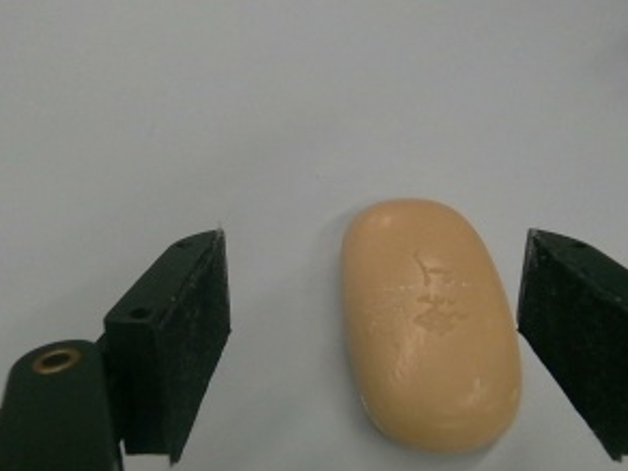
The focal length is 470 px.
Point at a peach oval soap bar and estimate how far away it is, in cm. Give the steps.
Pixel: (429, 321)
Edge pixels: (408, 199), (450, 451)
Span in pixels = √((450 - 408)² + (451 - 199)²) = 255 px
Physical span ≈ 8.9 cm
Depth = focal length × physical span / span in pixels = 470 × 8.9 / 255 = 16.4 cm
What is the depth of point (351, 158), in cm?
21.7
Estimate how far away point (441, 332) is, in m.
0.15
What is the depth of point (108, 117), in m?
0.22
